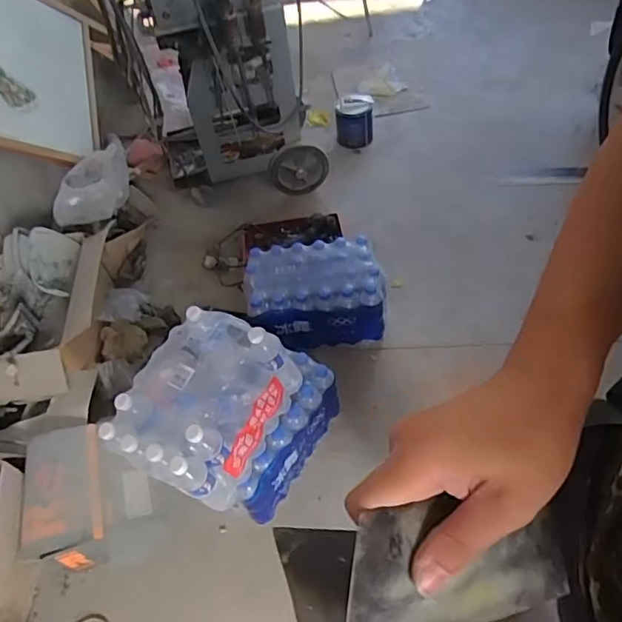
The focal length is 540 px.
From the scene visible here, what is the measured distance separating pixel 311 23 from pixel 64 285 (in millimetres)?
1839

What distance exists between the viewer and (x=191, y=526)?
1269 mm

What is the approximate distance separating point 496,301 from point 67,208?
1366 mm

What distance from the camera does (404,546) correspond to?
0.898 ft

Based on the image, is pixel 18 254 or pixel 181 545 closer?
pixel 181 545

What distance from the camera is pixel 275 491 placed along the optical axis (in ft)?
4.11

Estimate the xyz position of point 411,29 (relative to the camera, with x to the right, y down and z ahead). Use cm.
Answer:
(47.7, -133.8, 258.6)

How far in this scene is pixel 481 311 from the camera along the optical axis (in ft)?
5.69

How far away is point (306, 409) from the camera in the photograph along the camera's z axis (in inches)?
50.29

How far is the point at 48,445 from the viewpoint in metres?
1.25

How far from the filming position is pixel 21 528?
1199 mm

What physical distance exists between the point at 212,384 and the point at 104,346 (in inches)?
21.57

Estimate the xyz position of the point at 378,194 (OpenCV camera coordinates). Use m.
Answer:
(0.245, -0.421, 1.965)

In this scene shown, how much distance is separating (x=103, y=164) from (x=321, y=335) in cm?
87.3

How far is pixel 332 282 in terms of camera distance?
4.811ft

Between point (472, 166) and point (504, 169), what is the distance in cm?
11.2

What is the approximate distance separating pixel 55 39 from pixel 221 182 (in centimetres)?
66.3

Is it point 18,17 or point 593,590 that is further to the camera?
point 18,17

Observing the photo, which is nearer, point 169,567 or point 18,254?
point 169,567

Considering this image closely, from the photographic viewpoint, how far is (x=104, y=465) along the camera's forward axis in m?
1.22

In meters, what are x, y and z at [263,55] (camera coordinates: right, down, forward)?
(-0.141, -0.767, 1.633)

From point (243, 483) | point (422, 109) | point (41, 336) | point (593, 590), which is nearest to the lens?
point (593, 590)

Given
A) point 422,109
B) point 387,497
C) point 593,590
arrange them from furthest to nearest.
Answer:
point 422,109, point 593,590, point 387,497
